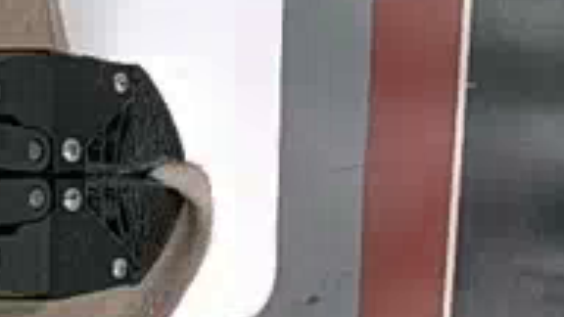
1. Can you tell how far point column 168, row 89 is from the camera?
Maybe 457 millimetres.
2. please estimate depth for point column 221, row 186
Roughly 505 millimetres from the viewpoint.
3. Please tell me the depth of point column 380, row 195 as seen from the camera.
2488 millimetres from the camera.
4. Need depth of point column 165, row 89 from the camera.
Roughly 454 millimetres from the viewpoint.
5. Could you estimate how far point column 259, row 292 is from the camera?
Approximately 548 millimetres.
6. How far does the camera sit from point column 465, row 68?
The depth is 3076 millimetres.
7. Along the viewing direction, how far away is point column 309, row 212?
Roughly 2115 millimetres from the viewpoint.
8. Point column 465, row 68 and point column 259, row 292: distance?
Straight line: 2750 millimetres.
